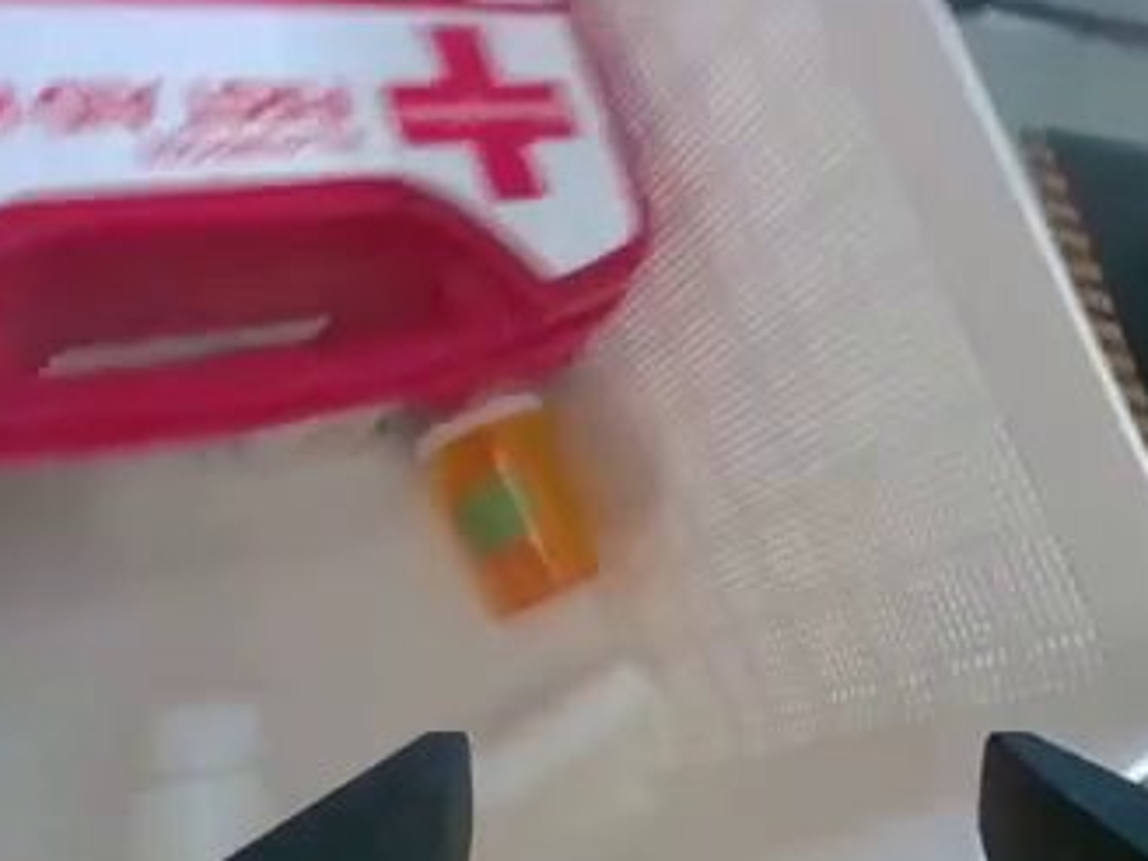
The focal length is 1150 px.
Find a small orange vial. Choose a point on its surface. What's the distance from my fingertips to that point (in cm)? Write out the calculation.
Where the fingertips would meet: at (759, 799), depth ≈ 10.9 cm
Small orange vial: at (488, 453), depth ≈ 38.5 cm
Forward = object depth - fingertip depth = 38.5 - 10.9 = 27.6 cm
Right of the fingertips ≈ -6.4 cm
Down from the fingertips ≈ -6.9 cm
Distance = sqrt(forward^2 + right^2 + down^2) = sqrt(27.6^2 + (-6.4)^2 + (-6.9)^2) = 29.2 cm
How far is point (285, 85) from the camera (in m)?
0.272
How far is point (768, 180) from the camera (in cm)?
31.3
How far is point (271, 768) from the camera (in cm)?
35.1
